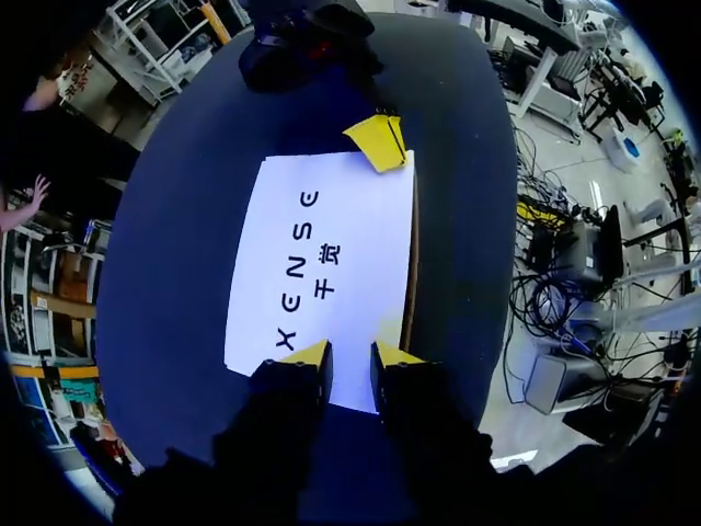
how far away is pixel (x=337, y=418) from the camera in this shot
Measure in mm.
Answer:
177
Give the depth of pixel (x=496, y=129) relative to the camera. Measure in mm.
Answer:
214
How far off is pixel (x=264, y=167) from whoever took this picture in mm?
Answer:
194
